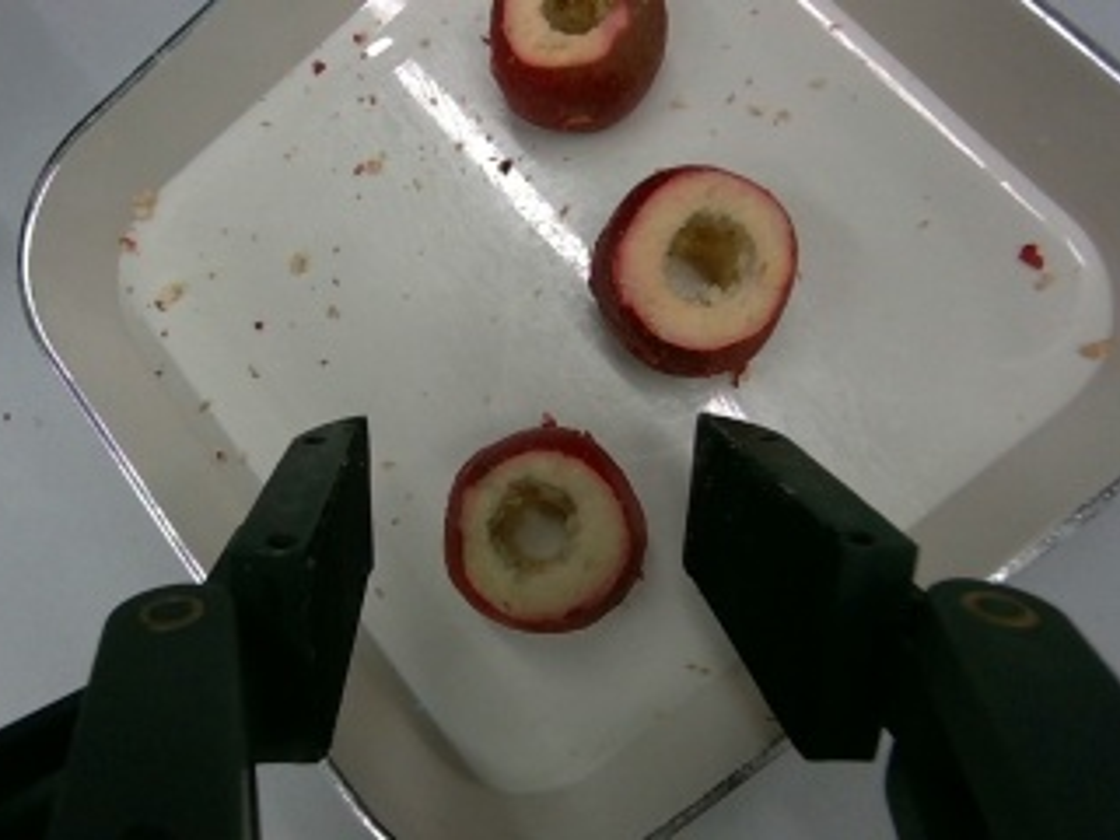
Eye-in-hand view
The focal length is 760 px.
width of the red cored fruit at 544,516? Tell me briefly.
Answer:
Maybe 1.1 inches.
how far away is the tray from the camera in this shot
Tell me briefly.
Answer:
Looks like 5.6 inches.
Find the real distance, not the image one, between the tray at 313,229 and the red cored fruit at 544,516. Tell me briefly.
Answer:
It comes to 2.8 inches.
